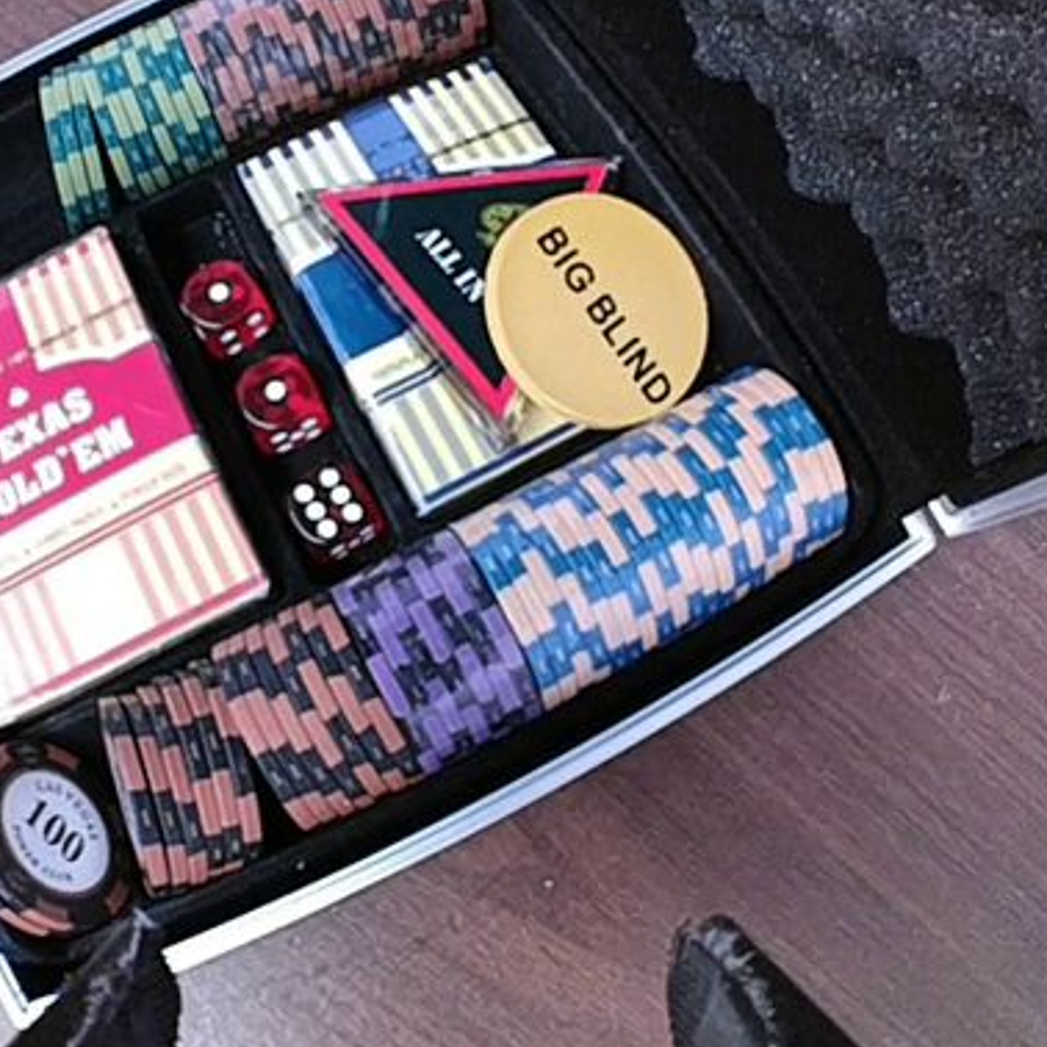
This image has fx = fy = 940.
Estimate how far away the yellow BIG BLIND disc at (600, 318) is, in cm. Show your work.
Actual size ~ 4.6 cm
Edges: (543, 203), (650, 416)
Size in pixels = sqrt((650 - 543)**2 + (416 - 203)**2) = 238 px
Depth = focal length * actual size / size in pixels = 940 * 4.6 / 238 = 18.2 cm
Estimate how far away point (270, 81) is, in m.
0.196
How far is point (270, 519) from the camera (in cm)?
18.8
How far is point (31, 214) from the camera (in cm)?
22.2
